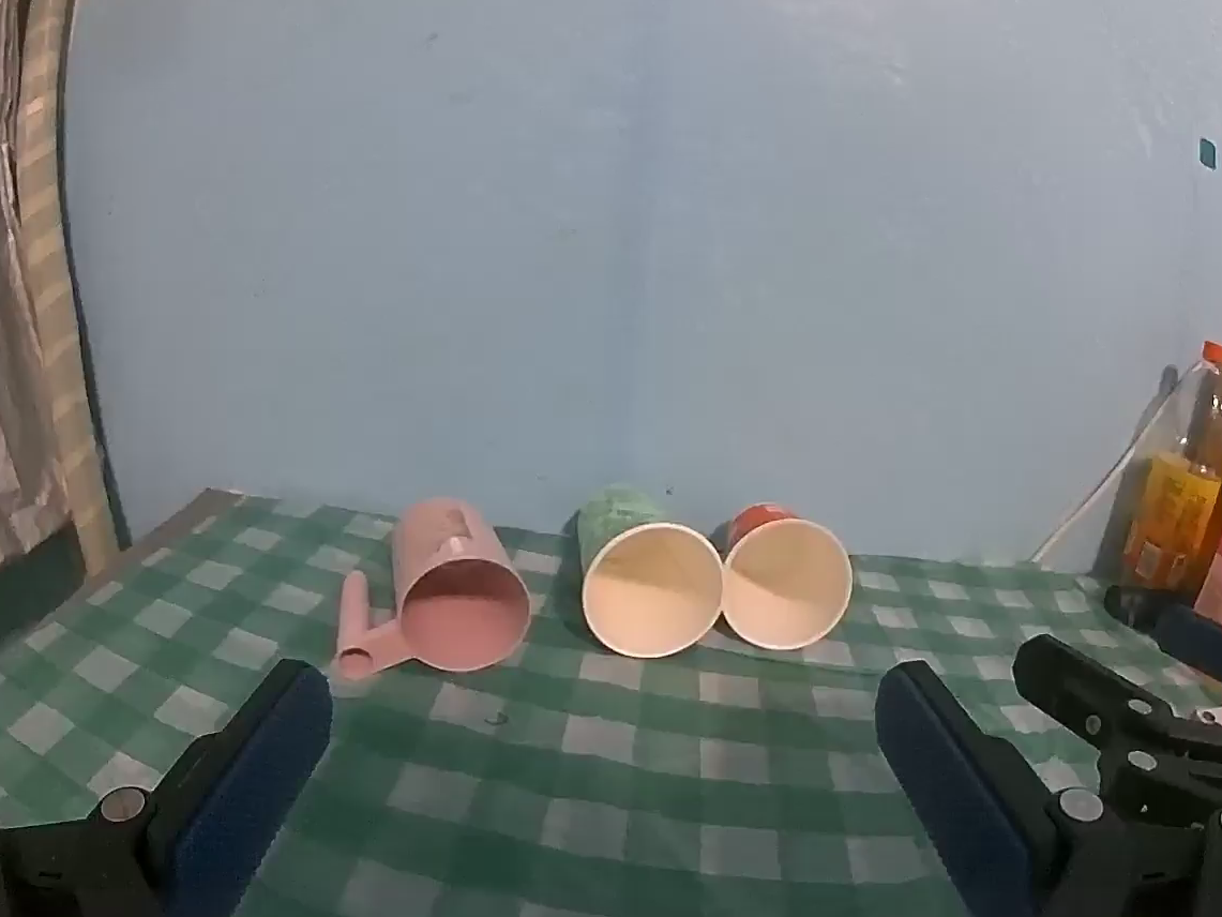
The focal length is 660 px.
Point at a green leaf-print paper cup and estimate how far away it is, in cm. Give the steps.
Pixel: (654, 573)
Edge pixels: (583, 575), (722, 566)
Span in the image = √((722 − 583)² + (575 − 566)²) = 139 px
True span ≈ 8.5 cm
Depth = focal length × true span ÷ span in the image = 660 × 8.5 ÷ 139 = 40.4 cm
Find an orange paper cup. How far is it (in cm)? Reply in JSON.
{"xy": [785, 569], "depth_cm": 42.8}
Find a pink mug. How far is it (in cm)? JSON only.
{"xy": [464, 607], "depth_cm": 38.7}
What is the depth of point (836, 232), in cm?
45.4
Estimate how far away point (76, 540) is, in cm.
46.8
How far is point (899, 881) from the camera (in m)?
0.232
